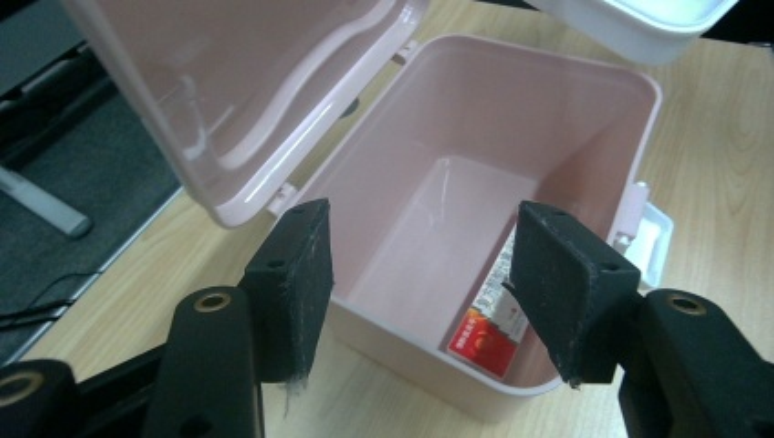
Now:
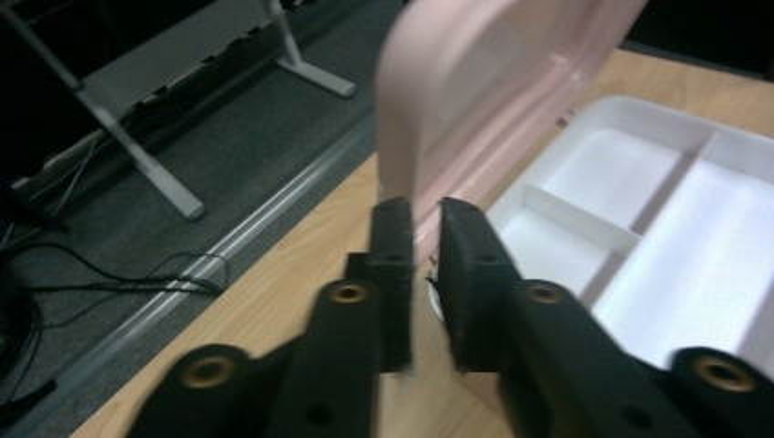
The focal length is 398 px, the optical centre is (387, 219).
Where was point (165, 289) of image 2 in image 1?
[51, 318]
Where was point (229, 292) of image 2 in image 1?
[85, 297]
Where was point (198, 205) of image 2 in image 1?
[80, 219]
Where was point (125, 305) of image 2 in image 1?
[2, 345]
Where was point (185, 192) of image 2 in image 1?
[62, 207]
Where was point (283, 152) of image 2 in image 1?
hidden
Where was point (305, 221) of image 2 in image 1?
[171, 206]
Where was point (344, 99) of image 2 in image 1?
hidden
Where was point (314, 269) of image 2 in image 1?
[184, 254]
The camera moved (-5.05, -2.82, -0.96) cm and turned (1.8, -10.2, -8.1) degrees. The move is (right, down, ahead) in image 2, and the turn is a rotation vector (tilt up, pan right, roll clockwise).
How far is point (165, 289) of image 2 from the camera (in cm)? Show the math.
Same point in image 1: (51, 318)
Lens distortion: small
Without the rotation = (51, 318) rotated by (-1.8, 10.2, 8.1) degrees = (146, 280)
Shift in x = 146 − 165 = -19 px
Pixels from centre = 146 − 387 = -241 px
Depth = (focal length × move right − pixels from centre × move ahead) / shift = (398 × (-5.05) − (-241) × (-0.96)) / (-19) = (-2009.9 − 231.36) / (-19) = -2241.26 / (-19) = 118.0 cm
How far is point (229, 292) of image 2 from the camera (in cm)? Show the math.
Same point in image 1: (85, 297)
Lens distortion: small
Without the rotation = (85, 297) rotated by (-1.8, 10.2, 8.1) degrees = (175, 267)
Shift in x = 175 − 229 = -54 px
Pixels from centre = 175 − 387 = -212 px
Depth = (focal length × move right − pixels from centre × move ahead) / shift = (398 × (-5.05) − (-212) × (-0.96)) / (-54) = (-2009.9 − 203.52) / (-54) = -2213.42 / (-54) = 41.0 cm
